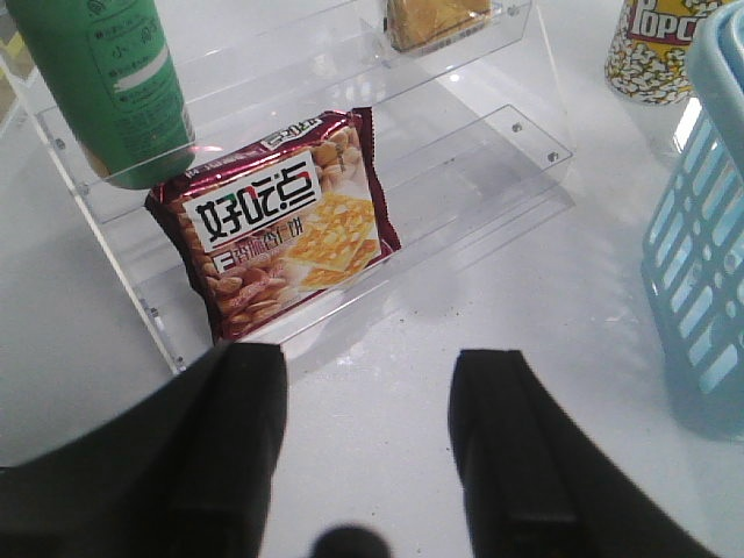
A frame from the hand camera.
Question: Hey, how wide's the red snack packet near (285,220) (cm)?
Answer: Probably around 13.7 cm.

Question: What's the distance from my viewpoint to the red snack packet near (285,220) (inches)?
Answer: Somewhere near 13.9 in.

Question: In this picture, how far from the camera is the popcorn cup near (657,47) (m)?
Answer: Roughly 0.510 m from the viewpoint.

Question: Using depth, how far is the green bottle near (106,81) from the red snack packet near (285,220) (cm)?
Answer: Somewhere around 12.2 cm.

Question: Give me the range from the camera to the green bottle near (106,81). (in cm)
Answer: Around 29.0 cm.

